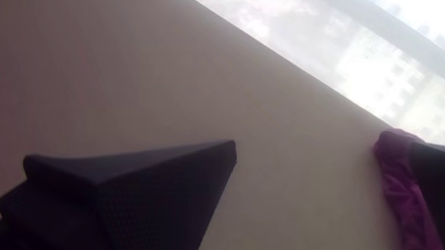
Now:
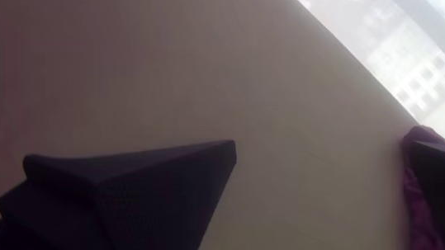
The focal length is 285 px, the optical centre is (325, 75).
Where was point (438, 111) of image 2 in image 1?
[411, 108]
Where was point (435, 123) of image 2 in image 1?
[411, 120]
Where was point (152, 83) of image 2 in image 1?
[122, 148]
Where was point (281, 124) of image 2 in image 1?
[250, 160]
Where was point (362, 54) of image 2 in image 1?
[324, 70]
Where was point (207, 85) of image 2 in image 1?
[173, 138]
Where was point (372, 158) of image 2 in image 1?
[348, 172]
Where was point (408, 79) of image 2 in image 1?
[374, 84]
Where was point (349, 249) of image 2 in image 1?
out of view
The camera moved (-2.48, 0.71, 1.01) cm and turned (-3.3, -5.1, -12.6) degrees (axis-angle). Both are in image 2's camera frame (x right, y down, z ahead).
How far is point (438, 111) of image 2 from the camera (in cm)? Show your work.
In image 1: (411, 108)
Lens distortion: too large to triangulate
Estimated depth ≈ 68.6 cm
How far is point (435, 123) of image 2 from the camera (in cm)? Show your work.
In image 1: (411, 120)
Lens distortion: too large to triangulate
Estimated depth ≈ 69.4 cm
